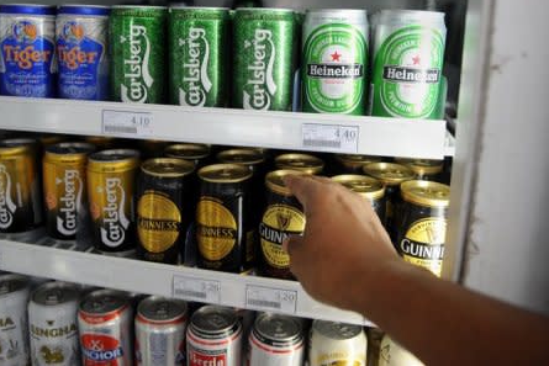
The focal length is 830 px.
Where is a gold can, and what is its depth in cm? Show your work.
Position in the image: (112, 197)
Endpoints: (112, 149), (112, 250)
Span in pixels = 250 - 149 = 101 px
Real span ~ 12.0 cm
Depth = focal length * real span / span in pixels = 830 * 12.0 / 101 = 98.6 cm
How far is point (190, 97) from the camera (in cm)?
90.9
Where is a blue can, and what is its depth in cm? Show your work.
Position in the image: (83, 52)
Endpoints: (82, 5), (84, 99)
Span in pixels = sqrt((84 - 82)**2 + (99 - 5)**2) = 94 px
Real span ~ 10.6 cm
Depth = focal length * real span / span in pixels = 830 * 10.6 / 94 = 93.6 cm
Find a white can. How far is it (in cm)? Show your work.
Position in the image: (4, 319)
Endpoints: (3, 275), (6, 365)
Span in pixels = sqrt((6 - 3)**2 + (365 - 275)**2) = 90 px
Real span ~ 11.5 cm
Depth = focal length * real span / span in pixels = 830 * 11.5 / 90 = 106.1 cm
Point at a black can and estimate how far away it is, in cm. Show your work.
Position in the image: (163, 208)
Endpoints: (159, 261), (167, 158)
Span in pixels = sqrt((167 - 159)**2 + (261 - 158)**2) = 103 px
Real span ~ 11.9 cm
Depth = focal length * real span / span in pixels = 830 * 11.9 / 103 = 95.9 cm
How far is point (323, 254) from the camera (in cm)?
69.2
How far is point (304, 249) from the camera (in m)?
0.71
